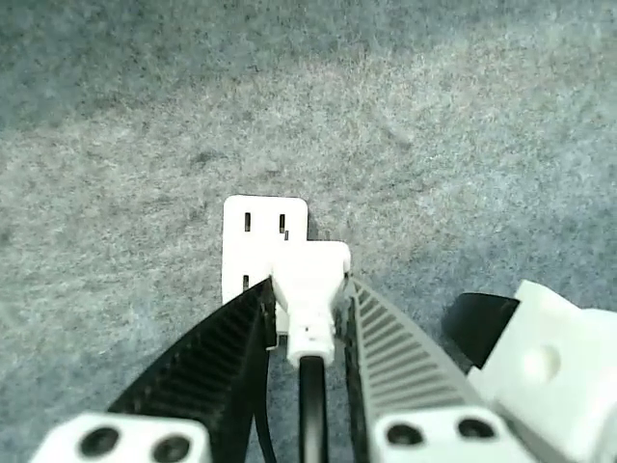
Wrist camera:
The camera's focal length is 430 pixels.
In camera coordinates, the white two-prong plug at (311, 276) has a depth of 5 in.
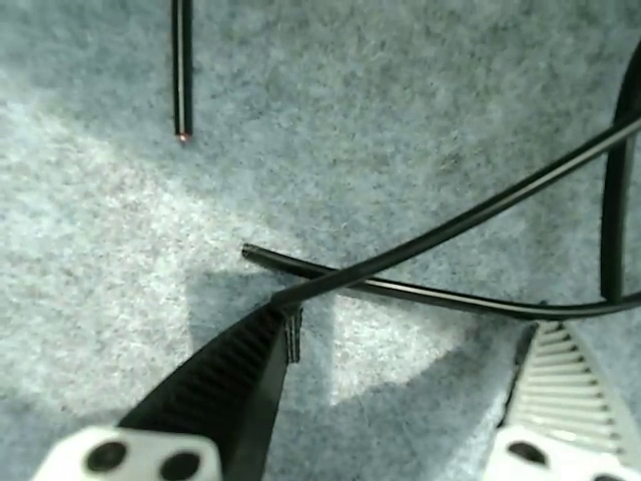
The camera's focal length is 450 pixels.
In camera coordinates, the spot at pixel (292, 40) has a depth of 4 in.
